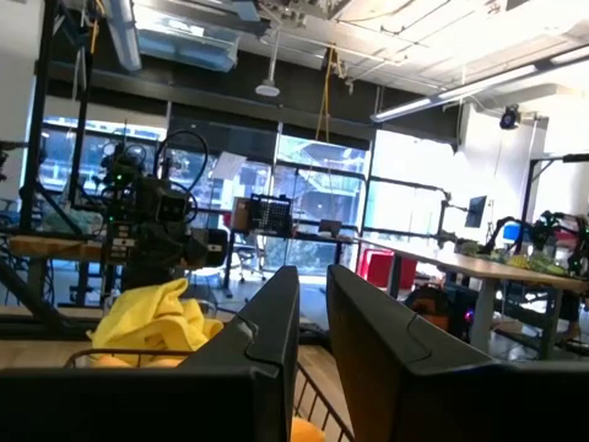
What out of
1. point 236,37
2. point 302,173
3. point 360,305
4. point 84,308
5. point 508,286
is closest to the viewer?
point 360,305

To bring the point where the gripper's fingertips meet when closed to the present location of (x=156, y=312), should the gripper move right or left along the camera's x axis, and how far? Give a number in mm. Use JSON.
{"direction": "left", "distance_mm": 182}

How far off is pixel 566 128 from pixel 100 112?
5.66 m

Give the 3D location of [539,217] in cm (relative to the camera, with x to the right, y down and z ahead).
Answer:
(206.9, -2.6, 342.7)

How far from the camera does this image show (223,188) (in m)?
4.70

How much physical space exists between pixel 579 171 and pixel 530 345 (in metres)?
1.96

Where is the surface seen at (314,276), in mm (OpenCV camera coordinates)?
(238, 668, 4834)

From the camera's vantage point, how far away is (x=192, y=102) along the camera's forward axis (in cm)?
480.8

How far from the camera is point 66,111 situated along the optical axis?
4056 mm

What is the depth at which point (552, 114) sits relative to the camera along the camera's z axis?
5.13 meters

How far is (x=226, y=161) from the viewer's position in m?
4.69

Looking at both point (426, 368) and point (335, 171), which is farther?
point (335, 171)

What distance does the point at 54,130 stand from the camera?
4.02 m

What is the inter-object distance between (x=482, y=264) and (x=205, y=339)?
280.9cm

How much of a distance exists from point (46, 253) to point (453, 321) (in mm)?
2758

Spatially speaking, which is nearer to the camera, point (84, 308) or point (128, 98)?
point (84, 308)

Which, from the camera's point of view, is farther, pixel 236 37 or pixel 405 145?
pixel 405 145

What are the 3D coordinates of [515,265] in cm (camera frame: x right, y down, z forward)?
(170.6, 34.5, 312.6)

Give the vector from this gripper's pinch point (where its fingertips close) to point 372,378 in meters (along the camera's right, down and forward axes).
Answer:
(0.007, 0.011, -0.036)

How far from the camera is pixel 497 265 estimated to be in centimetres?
293.2

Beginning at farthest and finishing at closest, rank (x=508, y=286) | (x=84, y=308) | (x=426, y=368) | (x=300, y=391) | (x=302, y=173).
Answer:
(x=302, y=173) > (x=508, y=286) > (x=84, y=308) > (x=300, y=391) > (x=426, y=368)

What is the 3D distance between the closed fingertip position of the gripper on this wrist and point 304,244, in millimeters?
4698

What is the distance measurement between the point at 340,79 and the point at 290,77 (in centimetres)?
66.2

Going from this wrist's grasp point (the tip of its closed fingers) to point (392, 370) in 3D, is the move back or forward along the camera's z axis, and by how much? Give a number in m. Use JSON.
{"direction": "back", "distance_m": 0.045}

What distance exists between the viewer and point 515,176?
5.31 metres

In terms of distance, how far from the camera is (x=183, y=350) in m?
0.42

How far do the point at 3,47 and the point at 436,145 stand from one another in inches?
198.32
